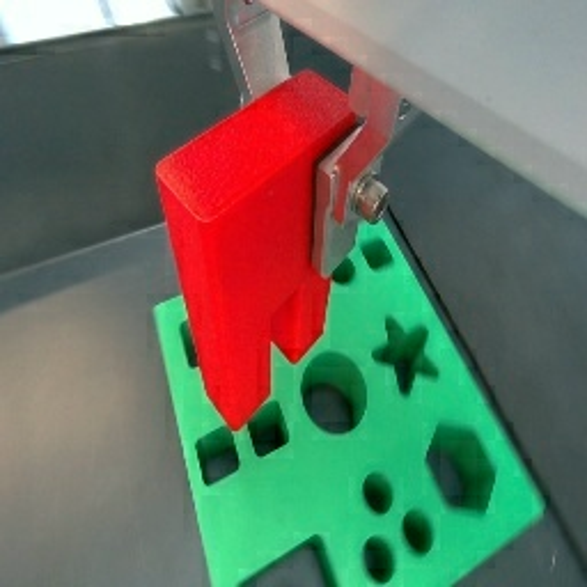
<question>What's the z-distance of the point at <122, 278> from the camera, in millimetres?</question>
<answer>About 371 millimetres.</answer>
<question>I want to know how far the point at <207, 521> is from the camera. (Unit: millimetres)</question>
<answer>Roughly 238 millimetres from the viewpoint.</answer>
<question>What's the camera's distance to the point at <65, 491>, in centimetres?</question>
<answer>The camera is 28.5 centimetres from the point at <65, 491>.</answer>
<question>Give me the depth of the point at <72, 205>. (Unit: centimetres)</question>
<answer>About 35.9 centimetres from the camera.</answer>
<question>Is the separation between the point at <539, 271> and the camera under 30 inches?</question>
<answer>yep</answer>
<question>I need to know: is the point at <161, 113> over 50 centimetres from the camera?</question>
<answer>nope</answer>
